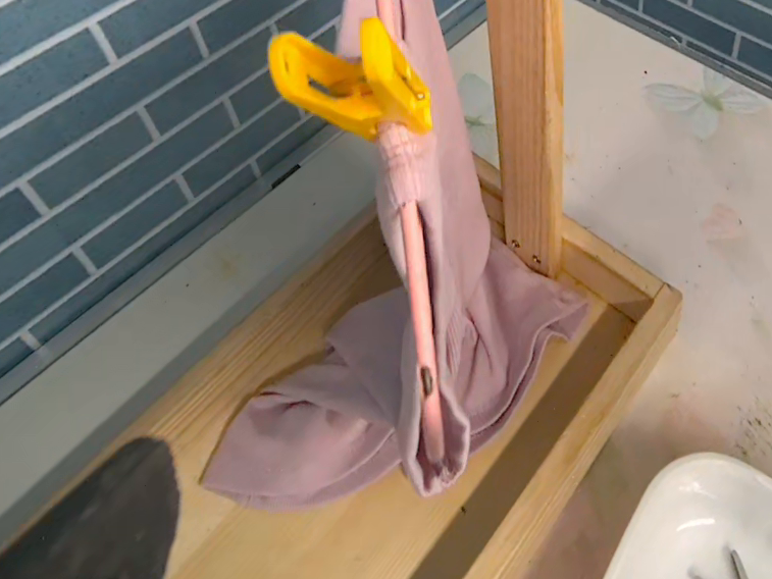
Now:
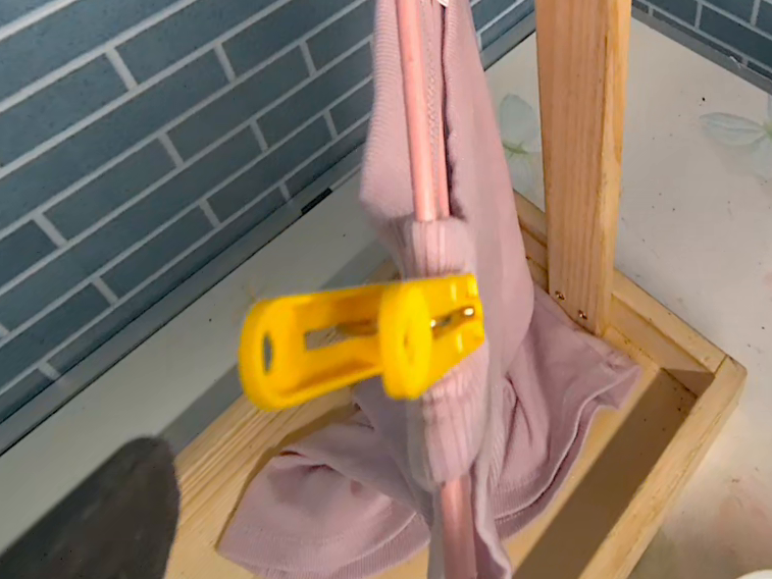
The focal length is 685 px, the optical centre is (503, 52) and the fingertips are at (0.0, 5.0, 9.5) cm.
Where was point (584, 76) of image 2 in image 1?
[526, 19]
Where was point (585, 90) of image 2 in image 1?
[528, 32]
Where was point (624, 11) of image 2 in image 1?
out of view
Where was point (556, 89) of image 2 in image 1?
[503, 33]
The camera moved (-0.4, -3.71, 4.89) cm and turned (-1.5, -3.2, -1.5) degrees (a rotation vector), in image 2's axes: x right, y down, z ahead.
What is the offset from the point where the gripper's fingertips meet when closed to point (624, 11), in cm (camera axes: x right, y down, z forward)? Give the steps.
In image 1: out of view, so can't triangulate
Estimated depth ≈ 29.2 cm
Right of the camera ≈ 5.2 cm
Down from the camera ≈ -1.6 cm
Offset = (right, down, depth) - fingertips = (5.2, -1.6, 29.2) - (0.0, 5.0, 9.5) = (5.2, -6.6, 19.7) cm
If I closed now, would that point be between the fingertips? no
